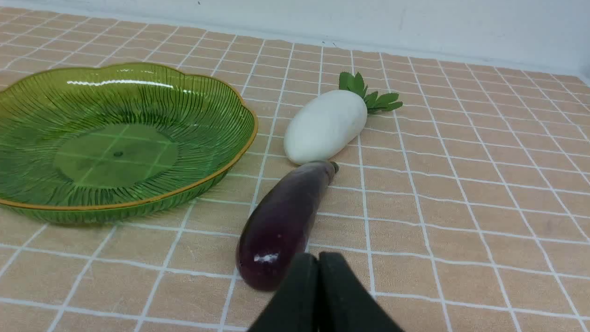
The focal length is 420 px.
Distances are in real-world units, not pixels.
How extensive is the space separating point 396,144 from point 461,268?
0.185 metres

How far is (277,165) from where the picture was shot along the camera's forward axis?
0.417m

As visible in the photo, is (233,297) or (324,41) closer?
(233,297)

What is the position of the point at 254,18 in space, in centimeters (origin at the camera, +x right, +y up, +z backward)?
(-7.0, 25.4, -74.1)

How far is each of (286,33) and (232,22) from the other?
95mm

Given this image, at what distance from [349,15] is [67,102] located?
0.469m

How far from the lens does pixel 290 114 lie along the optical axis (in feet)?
1.674

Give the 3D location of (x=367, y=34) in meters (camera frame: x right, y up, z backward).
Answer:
(0.127, 0.229, -0.745)

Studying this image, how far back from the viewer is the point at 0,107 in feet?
1.317

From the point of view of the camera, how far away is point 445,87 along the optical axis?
62.9 centimetres

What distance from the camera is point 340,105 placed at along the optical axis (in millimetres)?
432

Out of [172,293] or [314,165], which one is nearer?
[172,293]

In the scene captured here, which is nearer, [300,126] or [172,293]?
[172,293]

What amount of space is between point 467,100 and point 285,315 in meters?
0.584

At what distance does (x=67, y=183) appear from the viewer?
362 millimetres

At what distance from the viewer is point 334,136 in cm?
40.9

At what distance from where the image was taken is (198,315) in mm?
268
